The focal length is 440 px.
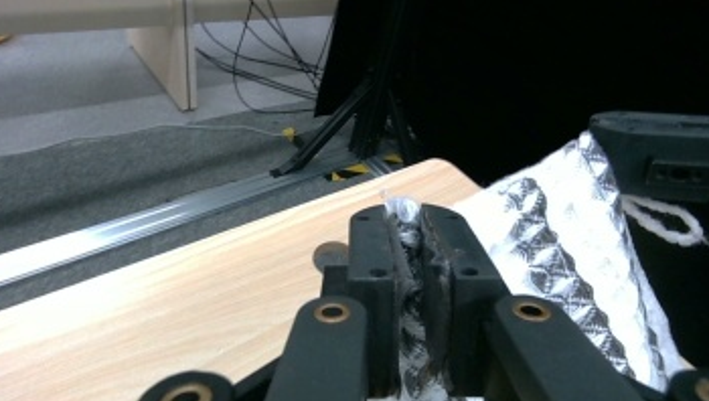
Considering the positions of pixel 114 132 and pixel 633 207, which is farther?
pixel 114 132

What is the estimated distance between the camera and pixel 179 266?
0.403 meters

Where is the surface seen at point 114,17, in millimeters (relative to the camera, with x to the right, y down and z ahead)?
(-682, -521, 1278)

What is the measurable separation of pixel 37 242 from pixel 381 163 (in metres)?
1.046

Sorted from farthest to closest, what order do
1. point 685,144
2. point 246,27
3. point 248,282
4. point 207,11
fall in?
1. point 246,27
2. point 207,11
3. point 248,282
4. point 685,144

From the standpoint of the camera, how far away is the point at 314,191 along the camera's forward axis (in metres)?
1.449

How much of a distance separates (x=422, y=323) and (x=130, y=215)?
129.5cm

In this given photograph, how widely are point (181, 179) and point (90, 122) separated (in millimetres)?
379

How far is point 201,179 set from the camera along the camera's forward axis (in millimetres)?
1390

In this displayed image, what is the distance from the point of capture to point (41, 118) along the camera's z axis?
4.619ft

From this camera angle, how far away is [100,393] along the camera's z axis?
312 millimetres

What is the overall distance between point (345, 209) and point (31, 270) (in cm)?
93.9

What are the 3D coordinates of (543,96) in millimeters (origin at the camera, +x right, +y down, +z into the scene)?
(489, -269, 1121)

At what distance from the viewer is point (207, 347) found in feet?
1.158

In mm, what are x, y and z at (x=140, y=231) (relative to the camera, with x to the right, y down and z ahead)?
(-570, 84, 1189)

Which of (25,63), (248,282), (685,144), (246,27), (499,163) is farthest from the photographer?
(246,27)

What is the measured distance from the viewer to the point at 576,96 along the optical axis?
105.6cm

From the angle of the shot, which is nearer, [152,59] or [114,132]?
[114,132]

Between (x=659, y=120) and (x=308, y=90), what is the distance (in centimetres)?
182.1

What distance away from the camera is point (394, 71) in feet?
4.525

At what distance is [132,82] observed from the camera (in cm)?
166.5

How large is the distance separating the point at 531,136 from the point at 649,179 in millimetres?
1116

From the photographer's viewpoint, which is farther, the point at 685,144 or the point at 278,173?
the point at 278,173
